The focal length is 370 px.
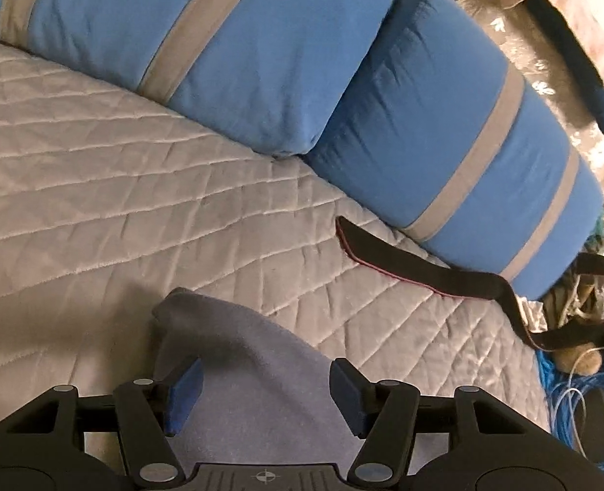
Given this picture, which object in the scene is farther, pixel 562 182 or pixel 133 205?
pixel 562 182

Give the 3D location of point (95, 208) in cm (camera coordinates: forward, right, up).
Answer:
(24.5, -15.6, 3.1)

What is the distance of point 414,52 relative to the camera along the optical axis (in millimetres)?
385

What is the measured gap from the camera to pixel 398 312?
0.406 m

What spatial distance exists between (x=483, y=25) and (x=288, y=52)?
364 millimetres

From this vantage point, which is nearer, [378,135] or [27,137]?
[27,137]

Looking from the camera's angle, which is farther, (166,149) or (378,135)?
(378,135)

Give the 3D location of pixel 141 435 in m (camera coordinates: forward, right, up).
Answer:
(0.066, -0.034, -0.041)

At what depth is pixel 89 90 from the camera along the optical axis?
1.037ft

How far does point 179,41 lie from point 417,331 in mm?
415

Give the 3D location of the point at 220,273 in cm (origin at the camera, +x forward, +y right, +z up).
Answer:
(27.3, -6.2, -2.1)

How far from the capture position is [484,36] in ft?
1.315

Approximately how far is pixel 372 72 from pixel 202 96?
20.4 cm

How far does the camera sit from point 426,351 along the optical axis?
0.395 m

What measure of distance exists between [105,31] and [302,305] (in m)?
0.338

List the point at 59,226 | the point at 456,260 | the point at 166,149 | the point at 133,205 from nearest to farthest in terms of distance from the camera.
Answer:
the point at 59,226
the point at 133,205
the point at 166,149
the point at 456,260

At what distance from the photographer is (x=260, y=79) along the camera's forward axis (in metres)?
0.361

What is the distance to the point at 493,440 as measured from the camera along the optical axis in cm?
6.2

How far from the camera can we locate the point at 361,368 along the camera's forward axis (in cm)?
31.3

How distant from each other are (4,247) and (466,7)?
64.4 centimetres

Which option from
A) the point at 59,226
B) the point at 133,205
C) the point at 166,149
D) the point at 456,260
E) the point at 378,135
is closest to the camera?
the point at 59,226

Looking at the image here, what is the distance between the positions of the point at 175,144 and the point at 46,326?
23.4cm

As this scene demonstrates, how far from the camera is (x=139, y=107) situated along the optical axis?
34.7 centimetres
